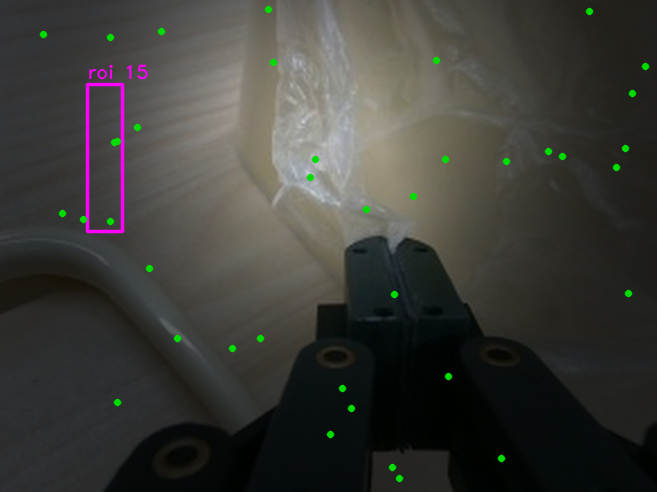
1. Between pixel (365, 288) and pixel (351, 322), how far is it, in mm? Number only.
10
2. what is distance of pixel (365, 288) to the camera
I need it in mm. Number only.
86
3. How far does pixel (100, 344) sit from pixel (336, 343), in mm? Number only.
78
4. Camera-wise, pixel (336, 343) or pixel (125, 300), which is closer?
pixel (336, 343)
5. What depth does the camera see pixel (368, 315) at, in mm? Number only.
78
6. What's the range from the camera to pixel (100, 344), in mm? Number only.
124
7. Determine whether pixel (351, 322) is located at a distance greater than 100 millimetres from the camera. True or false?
False
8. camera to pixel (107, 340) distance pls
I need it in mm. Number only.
125
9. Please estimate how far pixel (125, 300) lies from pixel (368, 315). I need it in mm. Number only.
74
